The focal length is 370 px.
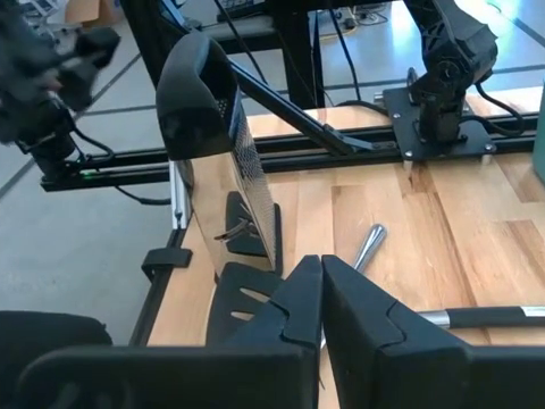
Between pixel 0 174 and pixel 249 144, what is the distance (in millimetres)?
2689

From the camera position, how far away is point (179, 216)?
1.681 feet

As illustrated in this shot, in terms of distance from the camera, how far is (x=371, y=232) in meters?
0.434

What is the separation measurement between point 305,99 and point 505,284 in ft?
2.561

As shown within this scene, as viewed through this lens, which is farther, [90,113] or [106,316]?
[90,113]

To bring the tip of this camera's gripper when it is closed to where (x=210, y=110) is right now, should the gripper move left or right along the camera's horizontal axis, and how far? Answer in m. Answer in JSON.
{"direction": "left", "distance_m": 0.063}

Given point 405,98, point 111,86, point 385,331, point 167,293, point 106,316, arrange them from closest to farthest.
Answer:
point 385,331
point 167,293
point 405,98
point 106,316
point 111,86

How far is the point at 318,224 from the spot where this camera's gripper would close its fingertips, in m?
0.363

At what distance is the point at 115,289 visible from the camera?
1540 millimetres

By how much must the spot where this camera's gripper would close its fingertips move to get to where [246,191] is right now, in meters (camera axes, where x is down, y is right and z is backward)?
(-0.031, -0.039, -0.245)

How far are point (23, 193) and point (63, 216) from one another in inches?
17.94

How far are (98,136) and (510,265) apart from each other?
8.835ft

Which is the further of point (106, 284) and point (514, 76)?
point (514, 76)

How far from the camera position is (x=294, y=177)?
1.804ft

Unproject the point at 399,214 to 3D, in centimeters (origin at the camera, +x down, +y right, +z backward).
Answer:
(1.2, 16.0, -45.7)

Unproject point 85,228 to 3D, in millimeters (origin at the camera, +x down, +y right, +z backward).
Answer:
(122, -926, -1867)

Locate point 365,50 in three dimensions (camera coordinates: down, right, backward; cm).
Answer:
(-127.4, 76.9, -301.5)

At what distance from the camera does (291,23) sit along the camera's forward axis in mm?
903

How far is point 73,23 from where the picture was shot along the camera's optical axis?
4419 millimetres

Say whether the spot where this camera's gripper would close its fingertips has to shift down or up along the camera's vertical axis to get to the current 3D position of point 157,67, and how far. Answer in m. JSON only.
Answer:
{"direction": "up", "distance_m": 0.189}

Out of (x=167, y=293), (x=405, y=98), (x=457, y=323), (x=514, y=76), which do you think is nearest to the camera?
(x=457, y=323)

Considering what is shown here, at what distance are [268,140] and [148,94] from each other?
106.30 inches

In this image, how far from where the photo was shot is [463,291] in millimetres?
363

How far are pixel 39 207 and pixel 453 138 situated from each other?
2.201 m

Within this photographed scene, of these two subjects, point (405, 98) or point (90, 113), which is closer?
point (405, 98)

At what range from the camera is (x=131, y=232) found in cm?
178.4

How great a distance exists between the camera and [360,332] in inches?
2.60
